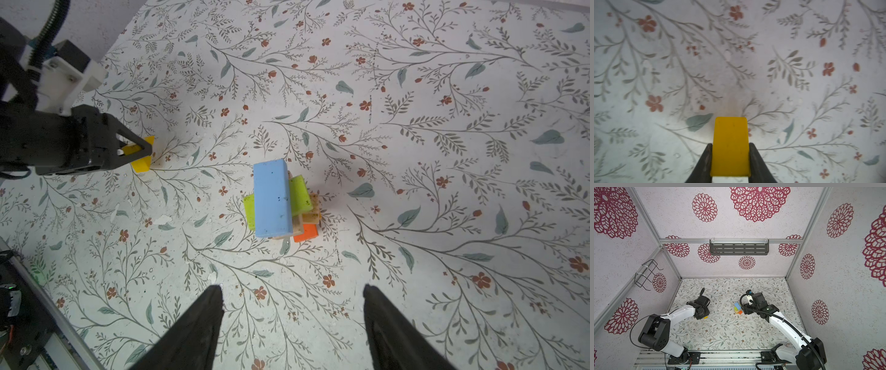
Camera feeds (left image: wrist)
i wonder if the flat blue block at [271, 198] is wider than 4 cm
No
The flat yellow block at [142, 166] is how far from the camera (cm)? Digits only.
33.8
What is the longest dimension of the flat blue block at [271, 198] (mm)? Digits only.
61
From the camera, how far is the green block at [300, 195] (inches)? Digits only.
7.3
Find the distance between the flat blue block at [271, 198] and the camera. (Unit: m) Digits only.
0.173
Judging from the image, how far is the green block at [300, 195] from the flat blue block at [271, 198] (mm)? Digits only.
27
